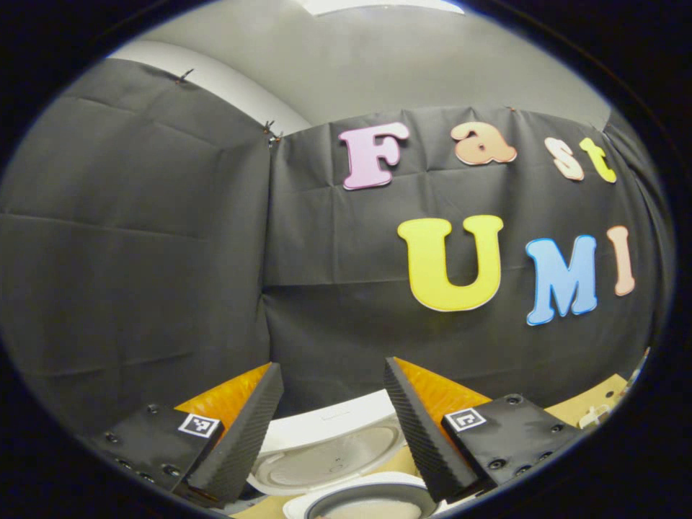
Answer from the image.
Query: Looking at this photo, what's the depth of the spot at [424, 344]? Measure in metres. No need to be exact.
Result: About 0.66 metres
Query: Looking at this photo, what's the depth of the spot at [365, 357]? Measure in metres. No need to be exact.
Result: About 0.70 metres
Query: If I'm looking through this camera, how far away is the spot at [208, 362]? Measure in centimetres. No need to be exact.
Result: About 56 centimetres
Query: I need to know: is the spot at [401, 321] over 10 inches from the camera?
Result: Yes
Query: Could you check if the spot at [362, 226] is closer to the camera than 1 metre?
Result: Yes
